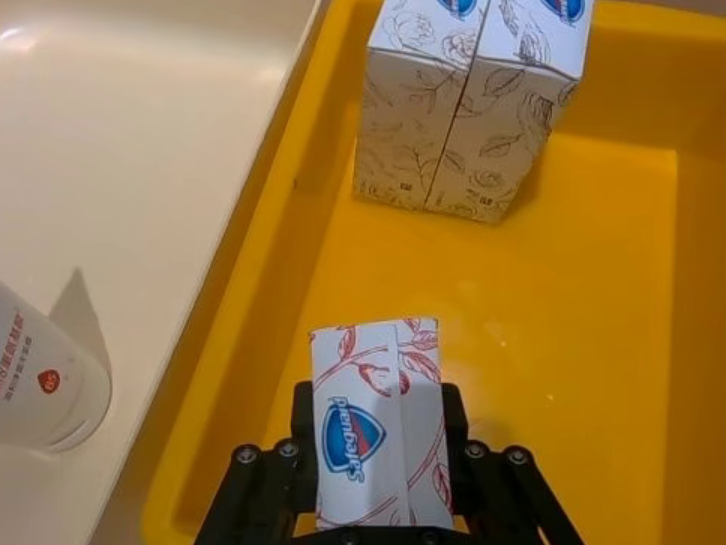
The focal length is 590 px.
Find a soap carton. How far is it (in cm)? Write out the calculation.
Position in the image: (527, 65)
Edges: (470, 69), (569, 100)
Size in pixels = √((569 − 470)² + (100 − 69)²) = 104 px
True size ≈ 3.4 cm
Depth = focal length × true size ÷ size in pixels = 590 × 3.4 ÷ 104 = 19.3 cm
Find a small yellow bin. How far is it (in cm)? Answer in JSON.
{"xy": [617, 320], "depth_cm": 25.6}
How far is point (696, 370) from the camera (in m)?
0.22
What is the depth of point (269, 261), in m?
0.21
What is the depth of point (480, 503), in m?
0.14
